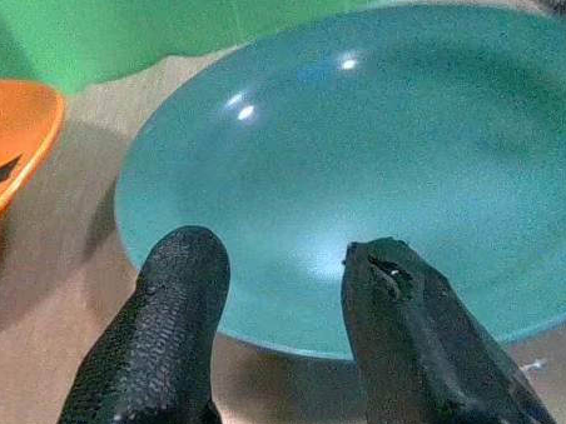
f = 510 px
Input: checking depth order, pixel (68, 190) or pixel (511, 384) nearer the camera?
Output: pixel (511, 384)
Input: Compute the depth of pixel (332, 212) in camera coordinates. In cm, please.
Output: 21.5
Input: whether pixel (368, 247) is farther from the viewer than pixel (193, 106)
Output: no
